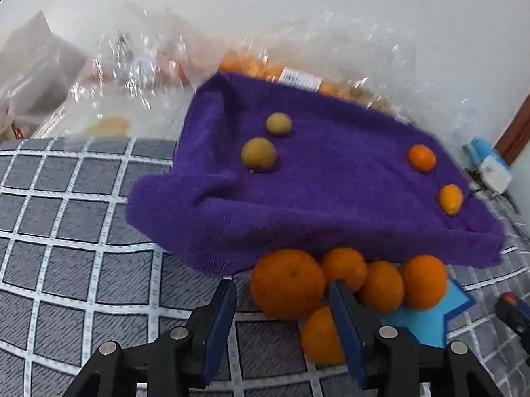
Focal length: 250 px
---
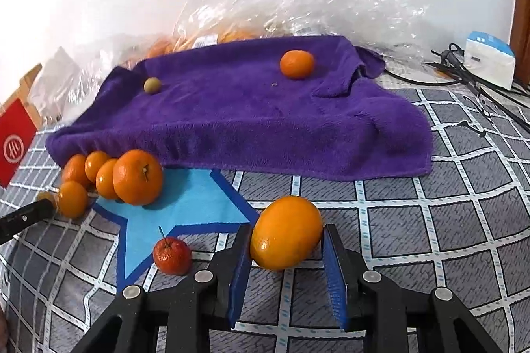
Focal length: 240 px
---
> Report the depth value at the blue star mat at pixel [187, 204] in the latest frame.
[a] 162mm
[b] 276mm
[a]
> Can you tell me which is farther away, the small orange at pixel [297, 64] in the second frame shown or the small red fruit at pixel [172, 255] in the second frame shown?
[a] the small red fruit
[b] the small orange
[b]
